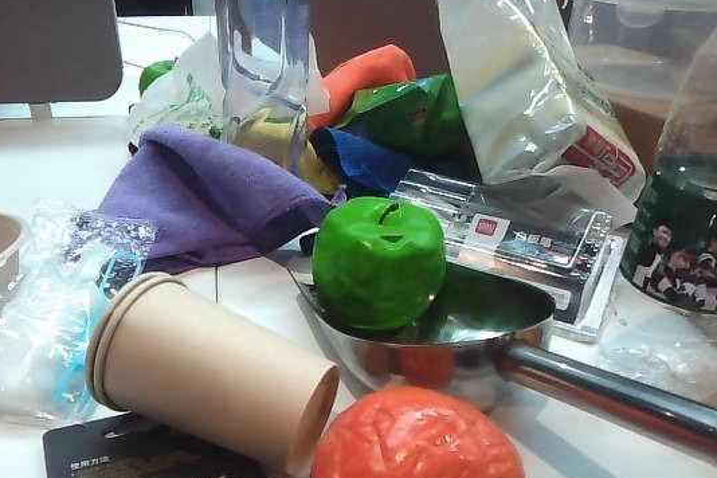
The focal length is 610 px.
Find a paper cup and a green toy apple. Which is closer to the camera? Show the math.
Paper cup: pixel (177, 359), depth ~ 26.4 cm
Green toy apple: pixel (377, 257), depth ~ 33.3 cm
Compare the depths: 26.4 < 33.3
Answer: paper cup
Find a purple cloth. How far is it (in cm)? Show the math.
Location: (223, 207)
Edge pixels: (125, 168), (270, 250)
Apparent span = sqrt((270 - 125)**2 + (250 - 168)**2) = 167 px
Actual span ~ 12.5 cm
Depth = focal length * actual span / apparent span = 610 * 12.5 / 167 = 45.7 cm
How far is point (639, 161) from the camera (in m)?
0.475
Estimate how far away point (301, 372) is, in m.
0.260
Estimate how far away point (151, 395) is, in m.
0.272
